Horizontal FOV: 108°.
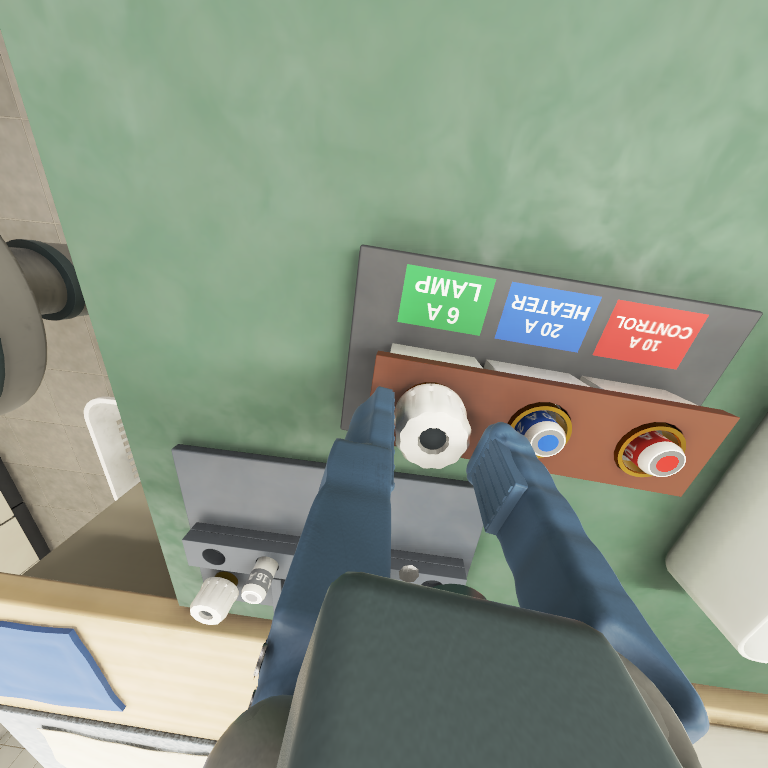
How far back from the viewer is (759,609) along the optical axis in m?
0.199

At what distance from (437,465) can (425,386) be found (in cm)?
4.2

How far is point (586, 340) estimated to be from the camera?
0.596 feet

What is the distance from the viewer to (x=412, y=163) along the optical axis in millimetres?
170

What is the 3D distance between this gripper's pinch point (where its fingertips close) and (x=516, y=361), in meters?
0.103

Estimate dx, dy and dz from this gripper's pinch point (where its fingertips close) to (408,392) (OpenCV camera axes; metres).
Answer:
(0.012, -0.013, 0.004)

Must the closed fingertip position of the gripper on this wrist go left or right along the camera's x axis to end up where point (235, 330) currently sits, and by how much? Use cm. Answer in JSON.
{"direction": "left", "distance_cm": 11.9}

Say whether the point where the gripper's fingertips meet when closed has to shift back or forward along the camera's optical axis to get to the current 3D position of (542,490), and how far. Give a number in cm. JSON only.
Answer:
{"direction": "back", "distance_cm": 4.8}

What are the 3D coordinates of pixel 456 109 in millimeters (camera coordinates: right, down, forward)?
(42, -157, 158)

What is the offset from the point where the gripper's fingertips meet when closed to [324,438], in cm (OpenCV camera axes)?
(-5.6, 3.2, 10.1)

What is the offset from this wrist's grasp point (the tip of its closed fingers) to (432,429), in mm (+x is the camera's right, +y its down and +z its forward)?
(22, 5, -12)

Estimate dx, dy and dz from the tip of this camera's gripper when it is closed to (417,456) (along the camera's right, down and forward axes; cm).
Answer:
(1.5, 2.0, -0.8)

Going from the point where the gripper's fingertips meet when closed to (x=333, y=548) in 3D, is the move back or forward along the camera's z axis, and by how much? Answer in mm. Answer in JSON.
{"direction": "back", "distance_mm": 92}

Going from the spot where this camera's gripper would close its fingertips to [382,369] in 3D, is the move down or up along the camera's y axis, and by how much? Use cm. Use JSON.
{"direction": "up", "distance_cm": 2.6}

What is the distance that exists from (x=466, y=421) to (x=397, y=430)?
3.5 centimetres

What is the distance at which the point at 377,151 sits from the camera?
0.169m

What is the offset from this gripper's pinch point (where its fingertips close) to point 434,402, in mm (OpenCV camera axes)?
(23, -8, -14)

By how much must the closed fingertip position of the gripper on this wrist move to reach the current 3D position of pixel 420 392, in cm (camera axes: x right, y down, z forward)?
(1.8, -1.3, -0.2)

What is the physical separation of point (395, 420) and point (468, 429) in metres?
0.042

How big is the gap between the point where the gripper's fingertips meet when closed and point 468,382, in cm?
5.0
